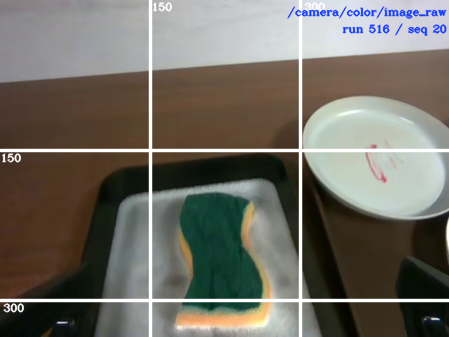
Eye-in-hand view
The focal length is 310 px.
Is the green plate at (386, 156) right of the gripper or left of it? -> right
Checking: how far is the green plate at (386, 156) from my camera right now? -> 0.369 meters
